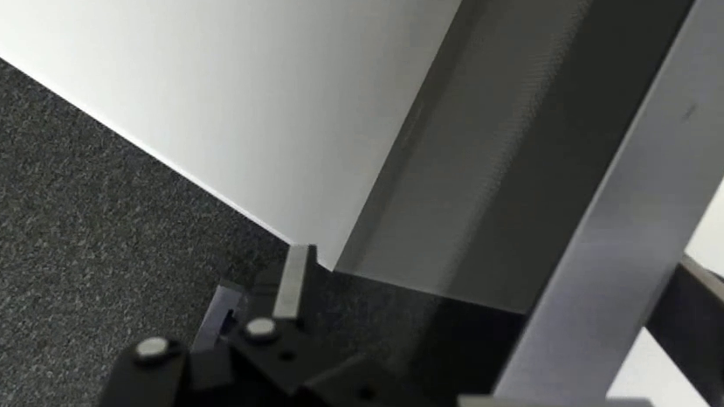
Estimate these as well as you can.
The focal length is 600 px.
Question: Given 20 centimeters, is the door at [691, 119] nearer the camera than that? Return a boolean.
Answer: true

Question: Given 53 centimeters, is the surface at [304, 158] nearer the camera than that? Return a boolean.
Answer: true

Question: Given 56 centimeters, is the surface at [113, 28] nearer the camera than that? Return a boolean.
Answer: true

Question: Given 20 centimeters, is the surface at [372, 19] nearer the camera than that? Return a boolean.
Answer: false

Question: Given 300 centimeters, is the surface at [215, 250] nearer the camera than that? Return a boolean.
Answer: true

